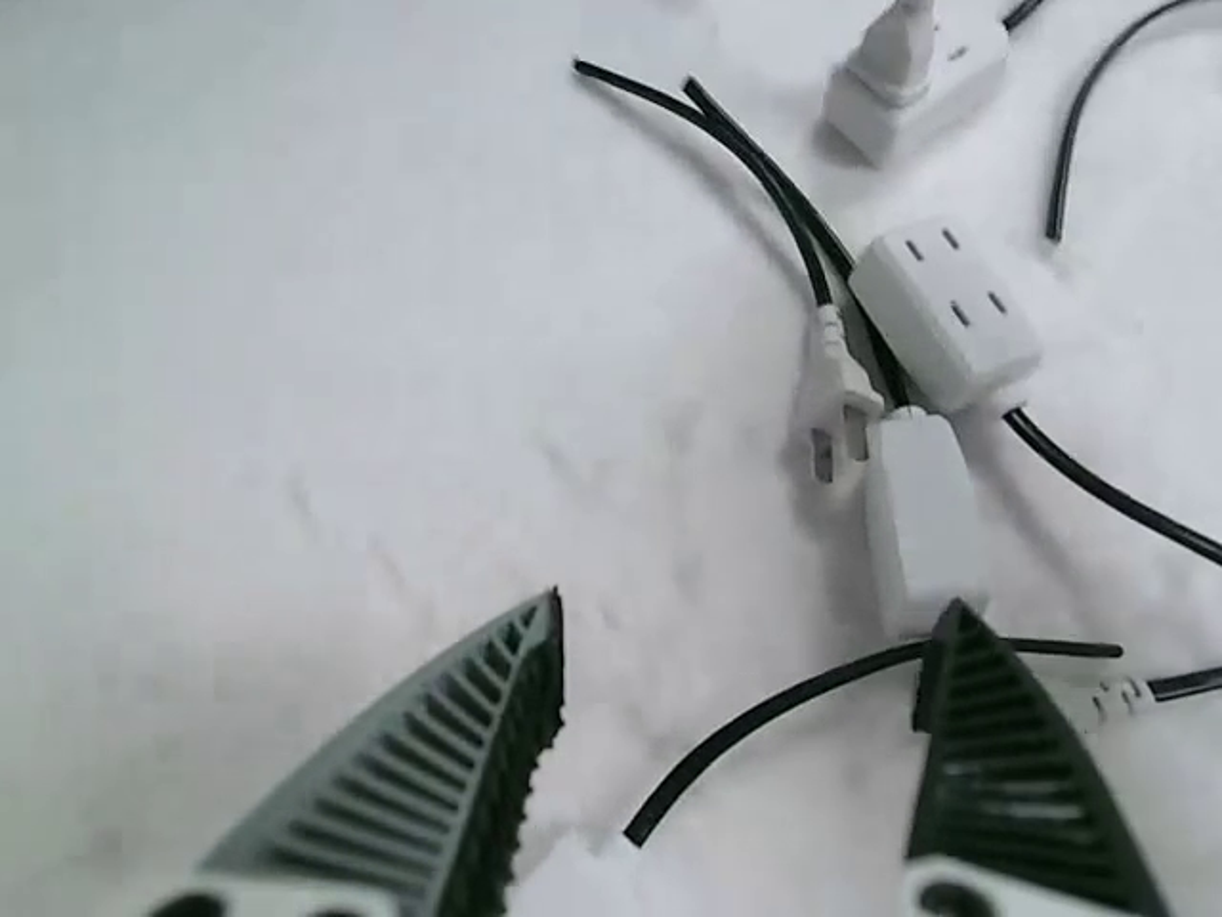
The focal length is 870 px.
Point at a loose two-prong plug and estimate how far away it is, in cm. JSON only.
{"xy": [835, 394], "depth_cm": 21.0}
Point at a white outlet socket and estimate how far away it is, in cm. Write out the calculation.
Pixel: (946, 316)
Endpoints: (892, 232), (996, 390)
Span in the image = sqrt((996 - 892)**2 + (390 - 232)**2) = 189 px
Real span ~ 4.5 cm
Distance = focal length * real span / span in the image = 870 * 4.5 / 189 = 20.7 cm
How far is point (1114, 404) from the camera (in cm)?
20.8
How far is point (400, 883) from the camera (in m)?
0.081
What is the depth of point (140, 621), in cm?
22.0
